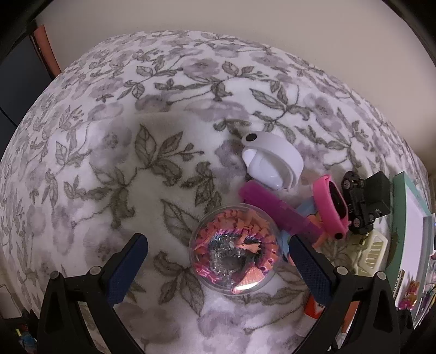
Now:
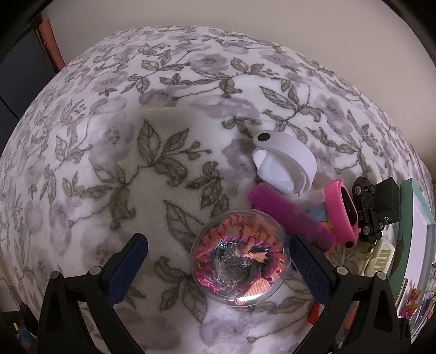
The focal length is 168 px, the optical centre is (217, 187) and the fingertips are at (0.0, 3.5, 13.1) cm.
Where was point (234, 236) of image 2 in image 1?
[229, 229]
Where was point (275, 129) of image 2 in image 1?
[263, 130]
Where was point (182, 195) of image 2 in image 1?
[177, 194]
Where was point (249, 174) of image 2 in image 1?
[240, 172]
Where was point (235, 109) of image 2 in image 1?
[226, 112]
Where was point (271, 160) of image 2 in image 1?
[260, 159]
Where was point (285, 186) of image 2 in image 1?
[274, 183]
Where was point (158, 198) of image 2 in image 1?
[155, 197]
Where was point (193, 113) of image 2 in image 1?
[186, 117]
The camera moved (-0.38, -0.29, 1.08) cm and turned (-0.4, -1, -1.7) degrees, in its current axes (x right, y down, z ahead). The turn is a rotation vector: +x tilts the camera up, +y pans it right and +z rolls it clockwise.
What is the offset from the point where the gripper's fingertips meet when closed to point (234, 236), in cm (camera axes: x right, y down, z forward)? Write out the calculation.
Match in image 1: (229, 229)
Lens distortion: small
With the camera's turn undone = (229, 229) rotated by (0.4, 1, 1.7) degrees = (231, 228)
Shift in y = 228 - 236 = -8 px, too small to triangulate
Depth: about 10.6 cm
Right of the camera: about 1.2 cm
Down from the camera: about 3.2 cm
From the fingertips = (right, down, depth) - fingertips = (1.2, 3.2, 10.6) - (0.0, 3.5, 13.1) = (1.2, -0.3, -2.5) cm
Between the fingers? yes
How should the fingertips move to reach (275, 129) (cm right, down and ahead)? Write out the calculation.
Match in image 1: (263, 130)
Lens distortion: small
With the camera's turn undone = (263, 130) rotated by (0.4, 1, 1.7) degrees = (268, 130)
Shift in x = 268 - 275 = -7 px, too small to triangulate
Depth: about 15.4 cm
Right of the camera: about 5.8 cm
Down from the camera: about -5.7 cm
From the fingertips = (right, down, depth) - fingertips = (5.8, -5.7, 15.4) - (0.0, 3.5, 13.1) = (5.8, -9.2, 2.3) cm
Between the fingers? no
